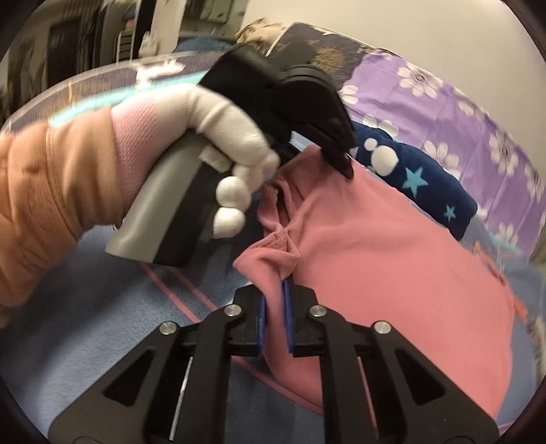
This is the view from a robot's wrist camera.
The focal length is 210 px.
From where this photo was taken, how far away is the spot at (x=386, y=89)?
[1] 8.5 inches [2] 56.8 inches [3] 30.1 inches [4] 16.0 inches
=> [3] 30.1 inches
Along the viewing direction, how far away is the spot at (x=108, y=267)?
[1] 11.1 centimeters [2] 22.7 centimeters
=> [1] 11.1 centimeters
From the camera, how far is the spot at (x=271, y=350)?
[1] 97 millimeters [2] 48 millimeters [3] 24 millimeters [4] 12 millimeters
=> [1] 97 millimeters
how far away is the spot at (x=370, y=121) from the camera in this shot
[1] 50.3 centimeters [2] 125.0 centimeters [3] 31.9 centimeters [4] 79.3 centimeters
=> [4] 79.3 centimeters
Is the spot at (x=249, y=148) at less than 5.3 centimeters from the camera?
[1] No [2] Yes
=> [1] No
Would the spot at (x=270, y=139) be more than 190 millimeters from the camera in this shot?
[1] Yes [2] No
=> [2] No
